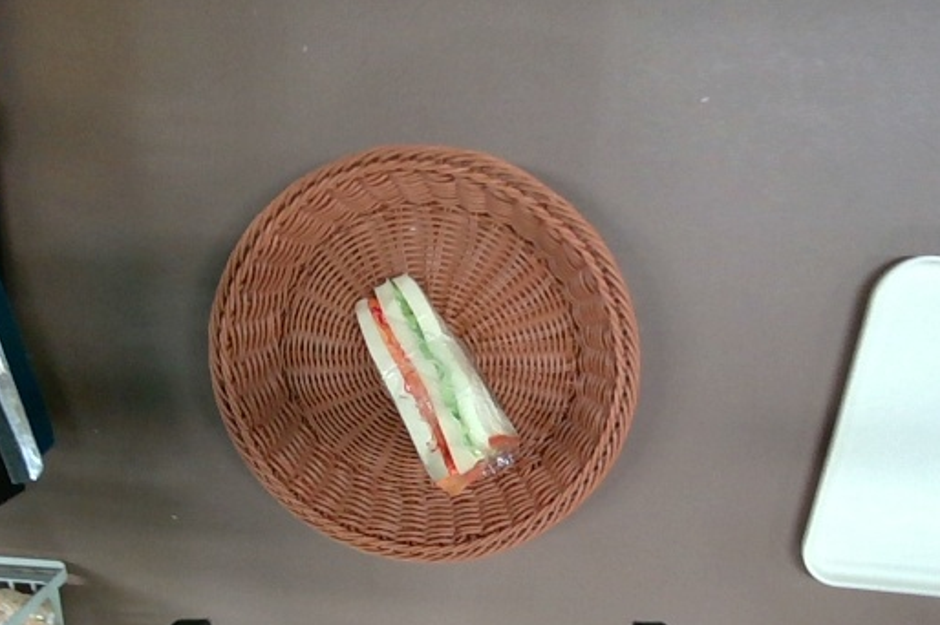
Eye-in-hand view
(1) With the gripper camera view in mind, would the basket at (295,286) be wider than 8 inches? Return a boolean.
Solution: True
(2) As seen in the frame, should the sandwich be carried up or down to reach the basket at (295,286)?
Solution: Up
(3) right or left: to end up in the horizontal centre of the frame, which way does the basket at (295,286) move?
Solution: Right
